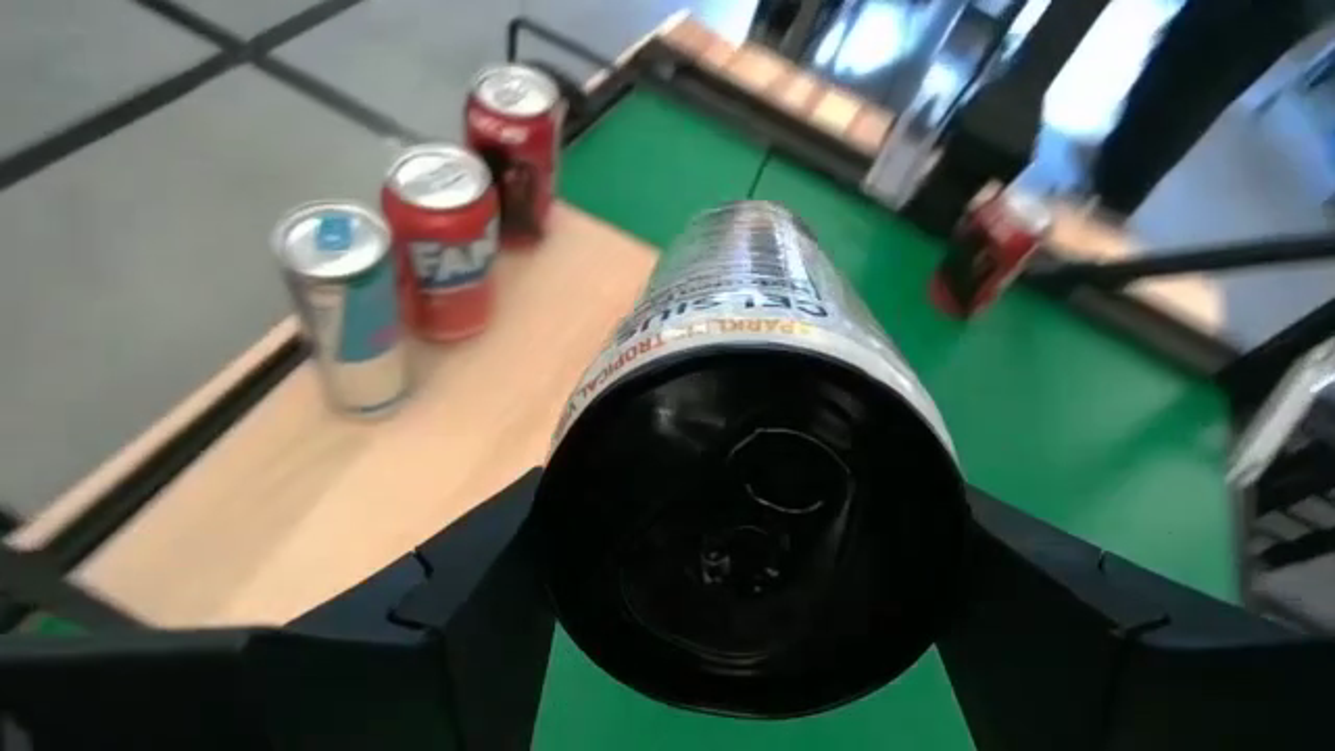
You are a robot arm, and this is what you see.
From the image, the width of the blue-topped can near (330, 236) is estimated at 5.0 cm.
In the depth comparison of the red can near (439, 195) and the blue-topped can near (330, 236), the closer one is the blue-topped can.
